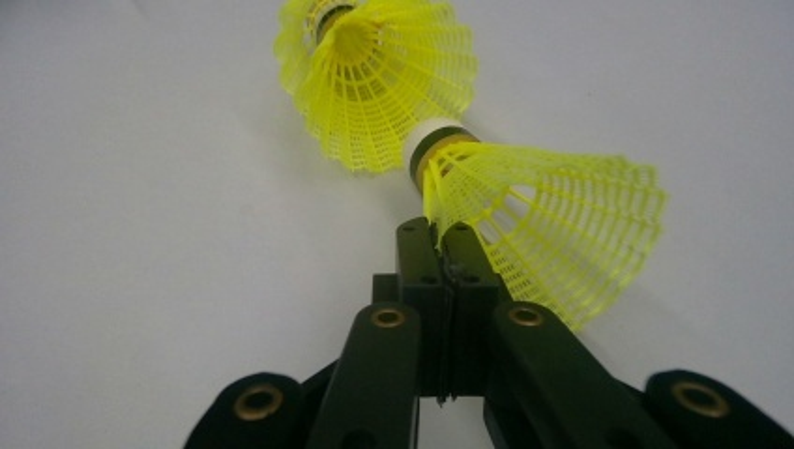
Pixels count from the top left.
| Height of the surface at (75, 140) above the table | 0.000 meters. |
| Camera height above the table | 0.120 meters. |
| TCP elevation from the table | 0.024 meters. |
